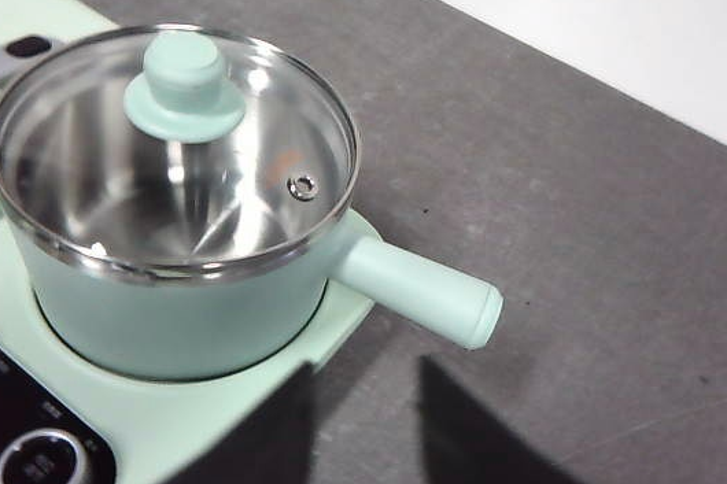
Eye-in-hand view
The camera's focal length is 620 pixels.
**Question:** To help someone find the mint-green small steamer, should I tell them to look left of the knob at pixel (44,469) in the image?
**Answer:** no

**Question:** Would shifting the lid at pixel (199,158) to the left, in the camera's view, reduce its clearance from the knob?
**Answer:** yes

**Question:** When adding a border on one side to centre the lid, which side is left without a border, left or right?
**Answer:** right

